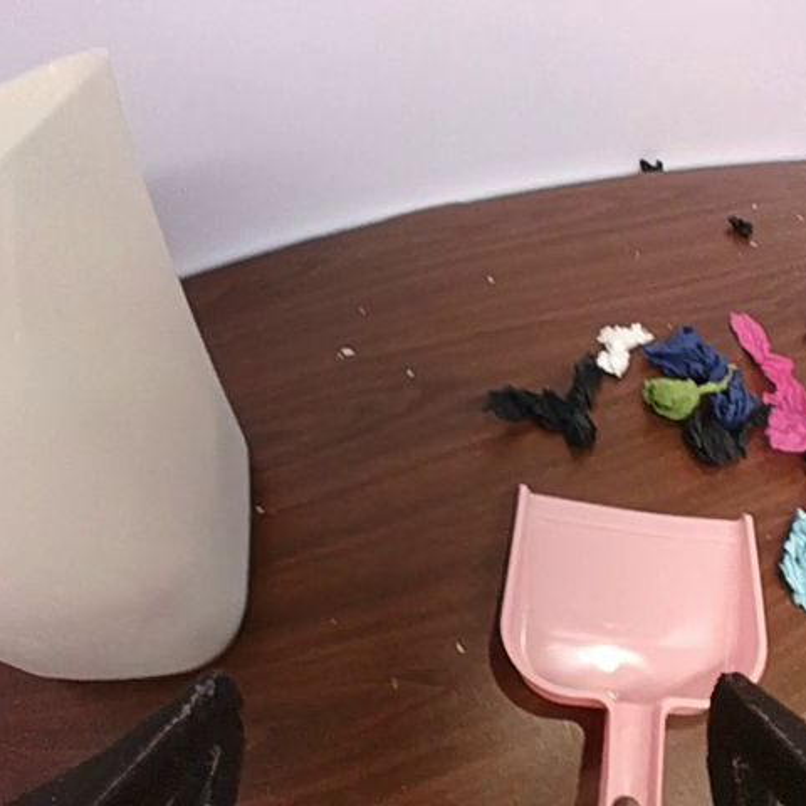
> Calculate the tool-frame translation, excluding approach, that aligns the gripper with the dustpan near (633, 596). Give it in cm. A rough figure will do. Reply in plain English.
Move the gripper 9cm right and 13cm down.
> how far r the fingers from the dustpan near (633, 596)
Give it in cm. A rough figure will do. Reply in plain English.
It measures 23cm.
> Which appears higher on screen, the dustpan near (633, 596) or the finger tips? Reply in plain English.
In the photo, the dustpan near (633, 596) appears higher than the finger tips.
